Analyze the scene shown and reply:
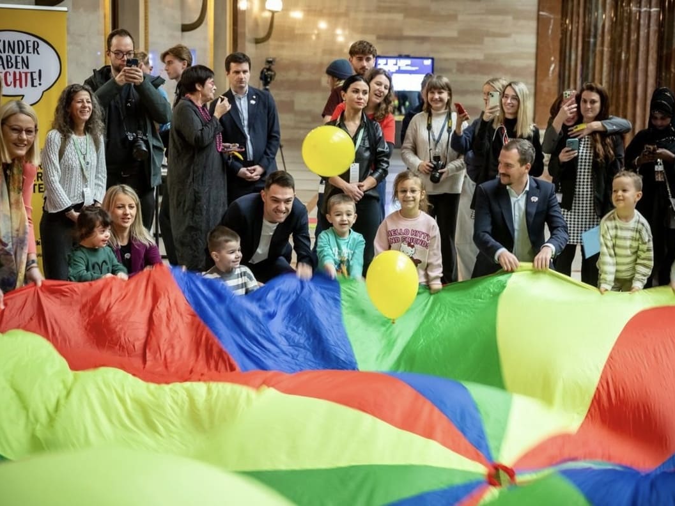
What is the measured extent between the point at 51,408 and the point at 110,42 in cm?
308

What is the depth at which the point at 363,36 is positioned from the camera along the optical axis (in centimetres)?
1514

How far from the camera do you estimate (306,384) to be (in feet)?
11.5

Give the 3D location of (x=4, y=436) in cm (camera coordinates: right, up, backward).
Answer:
(-110, -61, -318)

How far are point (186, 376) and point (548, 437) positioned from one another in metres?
1.38

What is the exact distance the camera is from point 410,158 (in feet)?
20.1

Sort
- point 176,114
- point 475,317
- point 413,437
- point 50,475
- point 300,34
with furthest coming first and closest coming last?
point 300,34 → point 176,114 → point 475,317 → point 413,437 → point 50,475

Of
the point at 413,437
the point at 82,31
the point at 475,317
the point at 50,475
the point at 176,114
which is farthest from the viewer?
the point at 82,31

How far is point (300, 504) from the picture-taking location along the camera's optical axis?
274 cm

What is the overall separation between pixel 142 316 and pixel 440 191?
8.32 ft

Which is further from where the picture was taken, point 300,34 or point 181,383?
point 300,34

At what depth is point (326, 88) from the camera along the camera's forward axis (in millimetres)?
15495

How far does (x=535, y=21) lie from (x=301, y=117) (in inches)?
157

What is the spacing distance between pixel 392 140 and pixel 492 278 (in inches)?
68.8

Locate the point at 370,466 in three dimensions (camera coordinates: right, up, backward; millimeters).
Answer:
(101, -657, -2944)

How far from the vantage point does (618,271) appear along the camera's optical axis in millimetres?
4882

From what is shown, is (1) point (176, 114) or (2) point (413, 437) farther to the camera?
(1) point (176, 114)

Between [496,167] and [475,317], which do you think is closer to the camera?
[475,317]

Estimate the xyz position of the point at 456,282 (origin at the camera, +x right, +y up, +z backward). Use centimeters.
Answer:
(58, -14, -465)

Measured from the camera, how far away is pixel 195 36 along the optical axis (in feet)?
40.1

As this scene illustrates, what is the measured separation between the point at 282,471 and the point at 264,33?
43.2 ft

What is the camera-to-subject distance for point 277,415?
3204 mm

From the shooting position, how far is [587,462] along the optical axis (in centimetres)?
318
